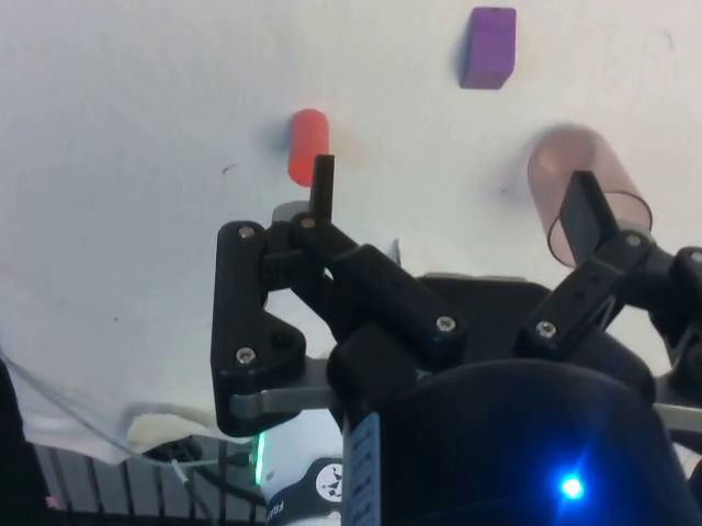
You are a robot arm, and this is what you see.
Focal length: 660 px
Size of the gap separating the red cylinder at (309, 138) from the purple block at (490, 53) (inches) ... 3.9
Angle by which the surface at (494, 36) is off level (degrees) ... 44
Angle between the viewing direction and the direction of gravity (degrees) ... 41
